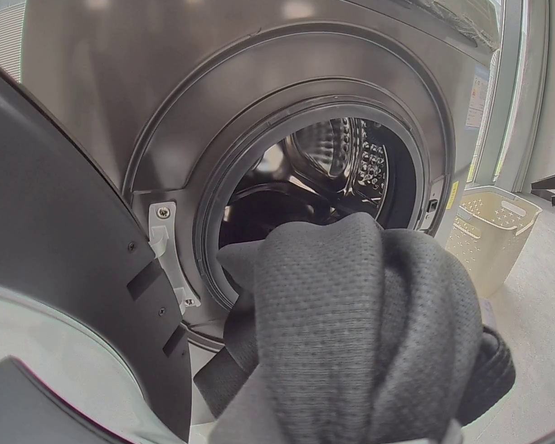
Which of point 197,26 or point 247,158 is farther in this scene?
point 247,158

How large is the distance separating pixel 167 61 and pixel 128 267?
5.44 inches

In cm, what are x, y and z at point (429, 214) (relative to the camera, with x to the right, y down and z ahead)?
(24.6, -0.4, 33.9)

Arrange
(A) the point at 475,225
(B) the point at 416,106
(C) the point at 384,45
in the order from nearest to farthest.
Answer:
1. (C) the point at 384,45
2. (B) the point at 416,106
3. (A) the point at 475,225

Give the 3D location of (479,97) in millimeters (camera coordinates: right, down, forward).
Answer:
(313, -185, 248)

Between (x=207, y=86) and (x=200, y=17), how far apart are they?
0.166ft

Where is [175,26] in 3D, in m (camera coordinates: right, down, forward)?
(-0.078, -0.127, 0.125)

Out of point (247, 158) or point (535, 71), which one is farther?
point (535, 71)

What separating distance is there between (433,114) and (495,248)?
52.4 centimetres

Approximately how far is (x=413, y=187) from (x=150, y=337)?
342mm

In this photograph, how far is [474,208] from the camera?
2.381 feet

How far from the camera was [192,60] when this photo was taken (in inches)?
5.60

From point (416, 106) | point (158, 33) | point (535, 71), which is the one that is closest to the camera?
point (158, 33)

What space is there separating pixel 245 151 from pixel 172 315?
150 mm

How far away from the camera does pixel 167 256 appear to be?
0.708 ft

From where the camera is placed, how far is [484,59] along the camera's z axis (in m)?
0.210

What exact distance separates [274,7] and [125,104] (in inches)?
5.13

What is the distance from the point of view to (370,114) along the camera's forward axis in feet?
0.693

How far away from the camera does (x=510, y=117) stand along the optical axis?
1.185 metres

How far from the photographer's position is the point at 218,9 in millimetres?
125

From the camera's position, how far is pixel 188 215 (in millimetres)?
209

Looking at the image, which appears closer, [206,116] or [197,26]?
[197,26]

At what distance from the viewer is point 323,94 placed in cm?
18.7
